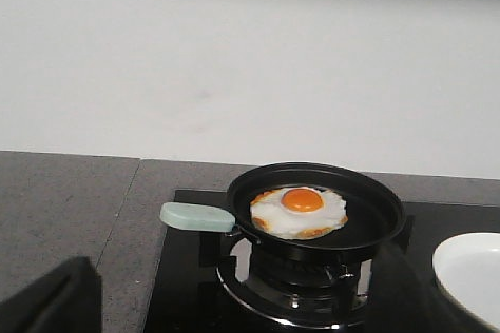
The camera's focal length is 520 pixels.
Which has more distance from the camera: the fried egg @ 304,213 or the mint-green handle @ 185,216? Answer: the fried egg
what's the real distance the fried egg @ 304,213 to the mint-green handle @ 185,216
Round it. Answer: 15 cm
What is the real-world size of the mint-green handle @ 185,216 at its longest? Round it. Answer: 6 cm
